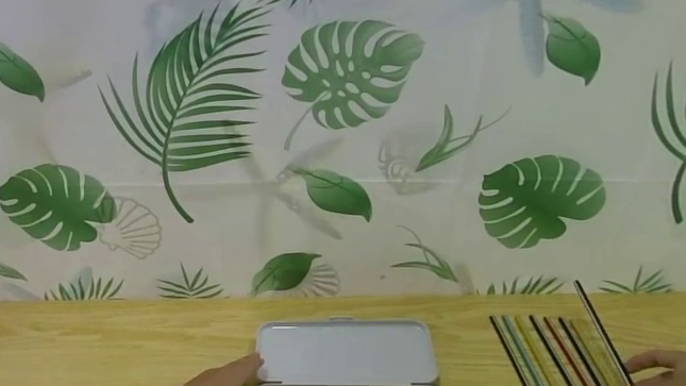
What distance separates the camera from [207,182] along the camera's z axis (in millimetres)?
655

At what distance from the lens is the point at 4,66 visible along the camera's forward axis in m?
0.543

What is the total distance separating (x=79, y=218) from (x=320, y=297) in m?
0.343

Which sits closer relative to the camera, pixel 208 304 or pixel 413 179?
pixel 413 179

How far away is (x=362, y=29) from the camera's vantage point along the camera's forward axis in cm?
56.7

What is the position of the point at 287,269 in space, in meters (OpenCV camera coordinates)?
(-0.076, 0.113, 0.738)

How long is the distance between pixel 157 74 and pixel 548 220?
501 millimetres

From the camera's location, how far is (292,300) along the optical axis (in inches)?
30.07

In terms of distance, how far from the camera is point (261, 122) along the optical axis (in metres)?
0.617

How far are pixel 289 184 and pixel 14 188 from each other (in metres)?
0.339

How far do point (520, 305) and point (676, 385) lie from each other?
22.5 cm

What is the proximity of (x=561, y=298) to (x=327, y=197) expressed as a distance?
347mm

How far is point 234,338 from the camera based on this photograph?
2.277 feet

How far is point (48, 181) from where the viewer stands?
0.632m

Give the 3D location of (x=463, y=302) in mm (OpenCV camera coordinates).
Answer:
(155, 158, 760)

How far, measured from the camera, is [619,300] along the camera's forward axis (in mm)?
774

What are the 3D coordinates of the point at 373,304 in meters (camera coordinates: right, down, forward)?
(0.039, 0.163, 0.753)

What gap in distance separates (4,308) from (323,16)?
0.615m

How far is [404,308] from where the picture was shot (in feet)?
2.447
